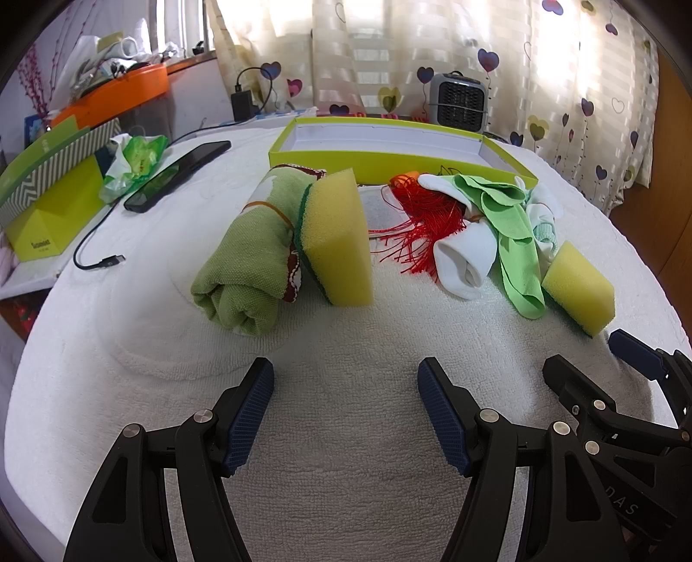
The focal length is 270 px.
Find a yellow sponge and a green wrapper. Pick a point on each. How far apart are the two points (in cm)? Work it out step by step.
Yellow sponge: at (340, 241), depth ≈ 10.8 cm
Green wrapper: at (133, 159), depth ≈ 28.6 cm
Offset across the image ≈ 39.0 cm
Depth offset = 28.6 − 10.8 = 17.8 cm
Straight-line distance = √(offset across the image² + depth offset²) = √(39.0² + 17.8²) = 42.9 cm
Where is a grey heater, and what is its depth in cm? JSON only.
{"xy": [458, 101], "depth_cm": 38.1}
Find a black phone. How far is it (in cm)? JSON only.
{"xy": [177, 174], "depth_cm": 25.2}
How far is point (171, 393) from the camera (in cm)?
10.7
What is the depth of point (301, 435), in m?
0.10
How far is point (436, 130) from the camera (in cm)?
31.1
